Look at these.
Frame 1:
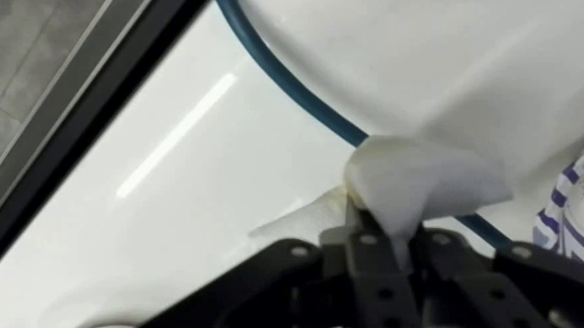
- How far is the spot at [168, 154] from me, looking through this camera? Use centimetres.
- 27.3 cm
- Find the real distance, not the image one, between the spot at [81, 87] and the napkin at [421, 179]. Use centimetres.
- 24.4 cm
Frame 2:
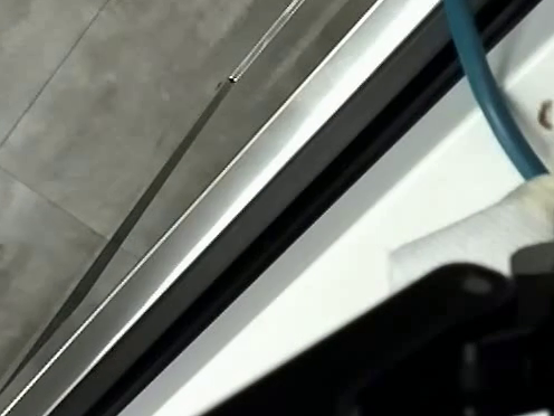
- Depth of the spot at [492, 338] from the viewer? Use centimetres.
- 11.6 cm
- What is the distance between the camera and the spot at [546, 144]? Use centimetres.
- 27.2 cm
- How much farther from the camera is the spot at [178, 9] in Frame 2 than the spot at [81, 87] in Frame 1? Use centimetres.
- 95.7 cm
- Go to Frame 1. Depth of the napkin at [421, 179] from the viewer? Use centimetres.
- 15.2 cm
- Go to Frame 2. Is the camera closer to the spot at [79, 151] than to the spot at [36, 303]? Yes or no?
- yes
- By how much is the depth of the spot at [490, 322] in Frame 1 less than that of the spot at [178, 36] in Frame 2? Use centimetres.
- 120.6 cm
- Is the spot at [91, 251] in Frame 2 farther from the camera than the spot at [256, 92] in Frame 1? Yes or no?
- yes
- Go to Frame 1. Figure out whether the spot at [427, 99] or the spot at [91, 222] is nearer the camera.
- the spot at [427, 99]
